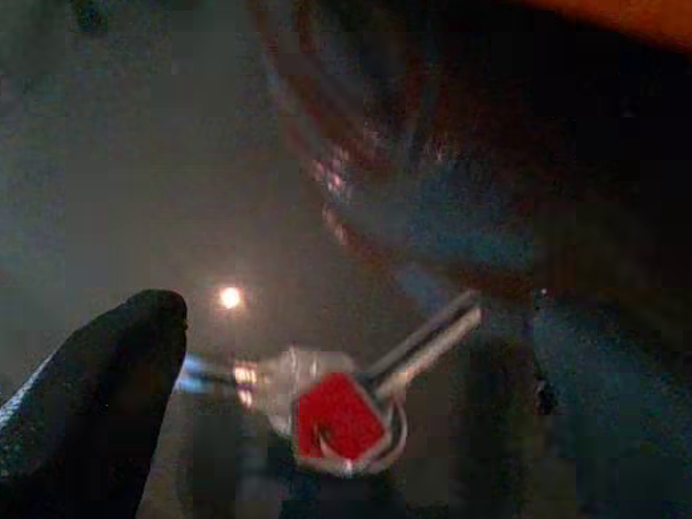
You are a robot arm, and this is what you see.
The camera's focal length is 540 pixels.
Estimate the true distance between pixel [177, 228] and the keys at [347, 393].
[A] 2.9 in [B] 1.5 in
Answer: [A]
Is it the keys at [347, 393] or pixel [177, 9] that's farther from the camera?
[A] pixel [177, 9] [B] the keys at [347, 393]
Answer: [A]
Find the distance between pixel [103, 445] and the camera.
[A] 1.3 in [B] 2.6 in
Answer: [B]
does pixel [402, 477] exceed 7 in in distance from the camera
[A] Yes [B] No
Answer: [B]
